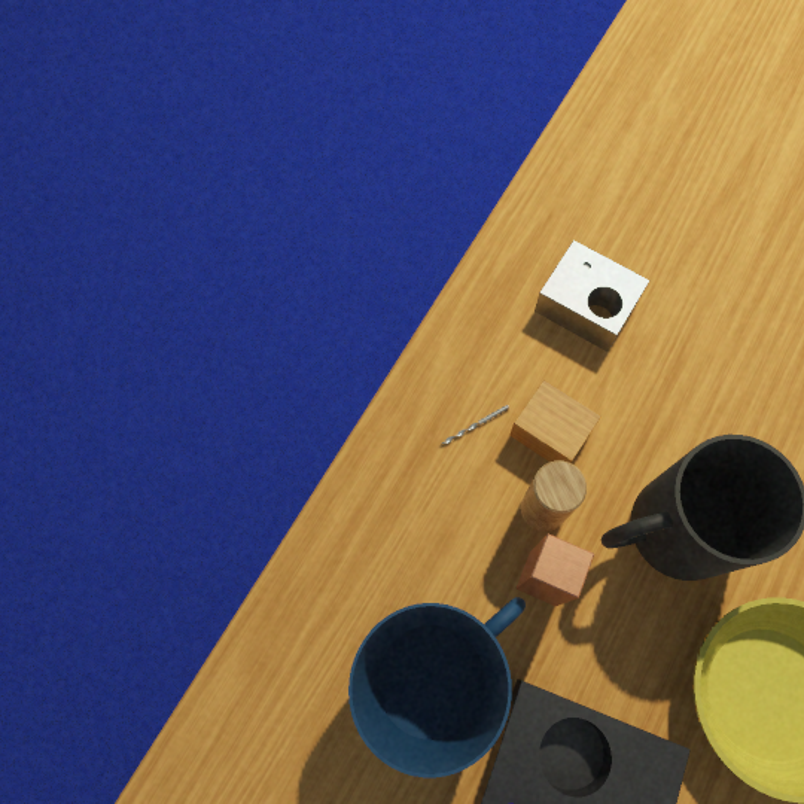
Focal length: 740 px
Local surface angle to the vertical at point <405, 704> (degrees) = 90
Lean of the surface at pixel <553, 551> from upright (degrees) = 90
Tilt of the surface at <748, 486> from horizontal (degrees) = 90
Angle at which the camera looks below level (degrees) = 71
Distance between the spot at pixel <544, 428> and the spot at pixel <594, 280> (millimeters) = 129
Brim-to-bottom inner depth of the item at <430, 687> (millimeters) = 87
